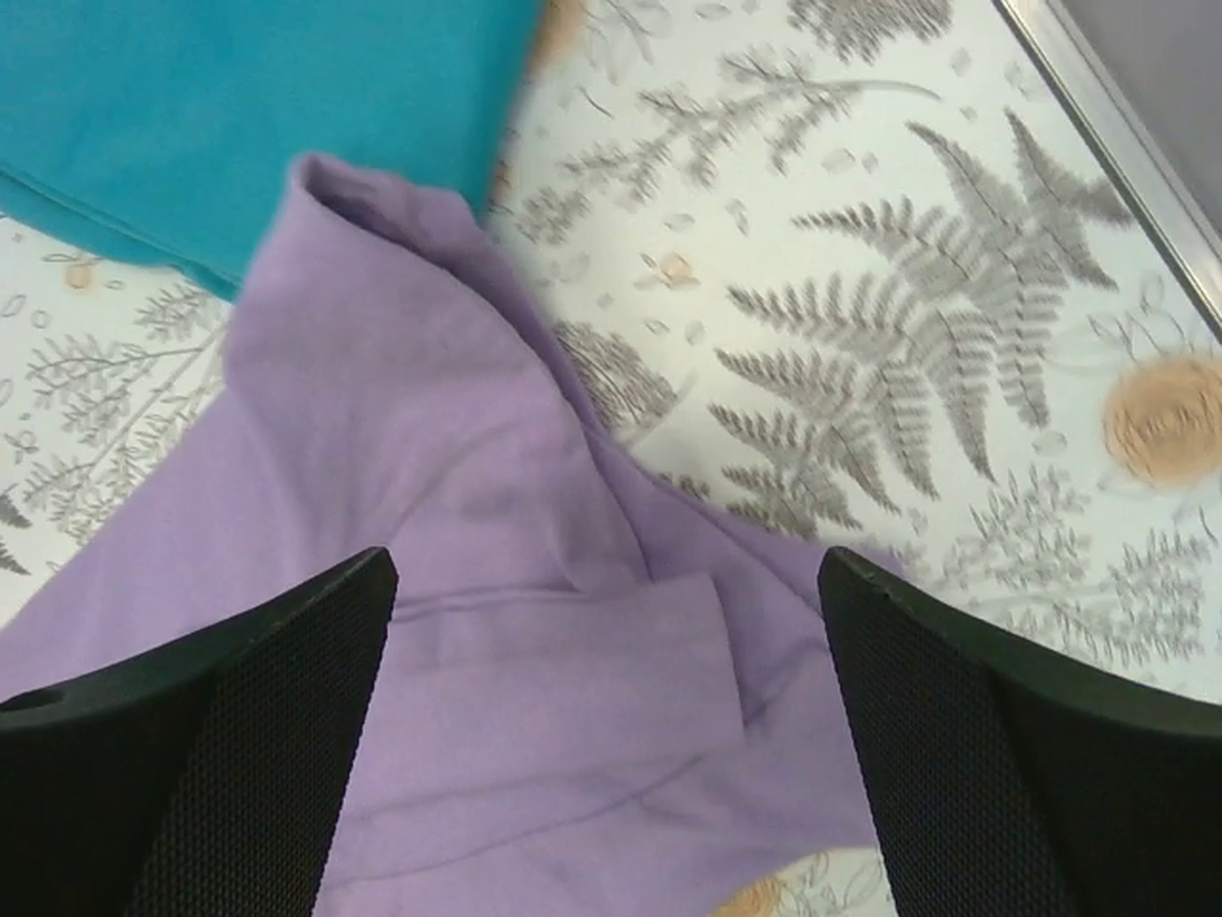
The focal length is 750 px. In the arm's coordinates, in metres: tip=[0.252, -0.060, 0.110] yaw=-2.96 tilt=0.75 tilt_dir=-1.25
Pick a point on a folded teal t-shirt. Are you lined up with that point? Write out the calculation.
Folded teal t-shirt: at (231, 115)
Where the gripper would land if lowered straight down: (646, 485)
Error right in the picture: about -0.126 m
Error up in the picture: about 0.115 m
Picture right, in the arm's axes = (cos(yaw), sin(yaw)) = (cos(-2.96), sin(-2.96)) = (-0.984, -0.181)
Picture up, in the arm's axes = (-sin(yaw), cos(yaw)) = (0.181, -0.984)
Move = error right * picture right + error up * picture up = -0.126 * (-0.984, -0.181) + 0.115 * (0.181, -0.984) = (0.145, -0.090) m
New position = tip + move = (0.252, -0.060) + (0.145, -0.090) = (0.397, -0.150) m
Length of the move = sqrt(0.145^2 + (-0.090)^2) = 0.171 m
Lined up (within 0.02 m)? 0.171 >= 0.02, so no
